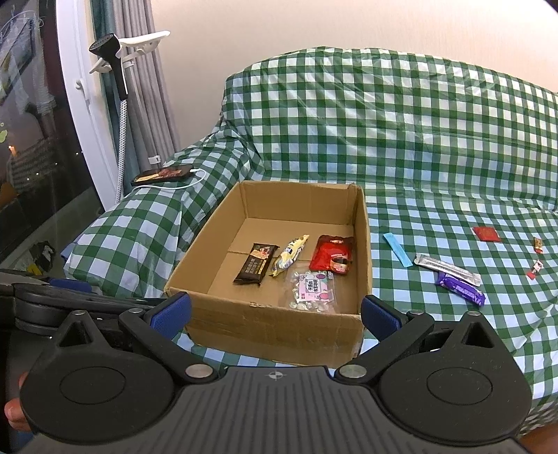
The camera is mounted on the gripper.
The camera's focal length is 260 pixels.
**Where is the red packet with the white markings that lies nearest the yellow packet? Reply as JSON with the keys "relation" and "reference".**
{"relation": "in", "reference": "cardboard box"}

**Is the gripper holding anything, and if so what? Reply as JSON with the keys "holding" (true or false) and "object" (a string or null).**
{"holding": false, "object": null}

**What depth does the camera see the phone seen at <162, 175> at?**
584 mm.

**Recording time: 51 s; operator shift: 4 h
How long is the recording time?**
51 s

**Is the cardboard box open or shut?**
Open

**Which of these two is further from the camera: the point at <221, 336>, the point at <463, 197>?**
The point at <463, 197>.

